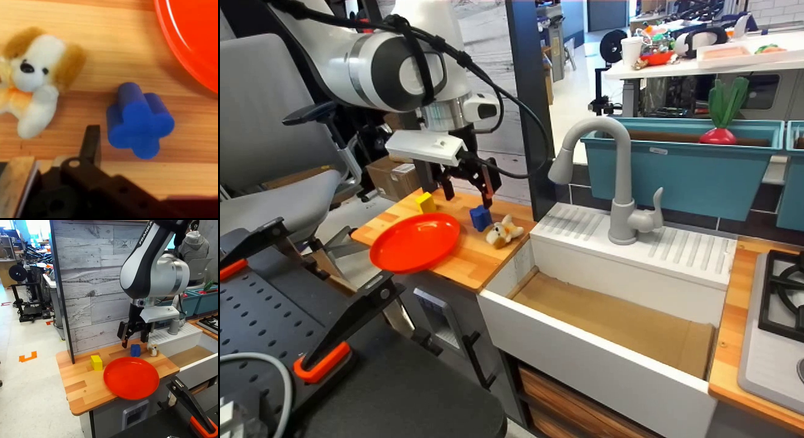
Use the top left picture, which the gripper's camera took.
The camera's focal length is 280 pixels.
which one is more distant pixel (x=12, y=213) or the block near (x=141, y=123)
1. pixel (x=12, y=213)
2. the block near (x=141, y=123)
2
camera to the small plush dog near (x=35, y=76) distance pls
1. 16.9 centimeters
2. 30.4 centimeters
1
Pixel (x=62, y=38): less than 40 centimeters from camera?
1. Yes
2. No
1
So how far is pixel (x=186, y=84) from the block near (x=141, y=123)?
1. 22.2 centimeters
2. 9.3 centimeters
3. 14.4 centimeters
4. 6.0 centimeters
4
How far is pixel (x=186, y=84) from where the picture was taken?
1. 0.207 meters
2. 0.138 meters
1
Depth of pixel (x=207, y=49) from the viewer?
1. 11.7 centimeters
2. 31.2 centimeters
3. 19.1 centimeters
3
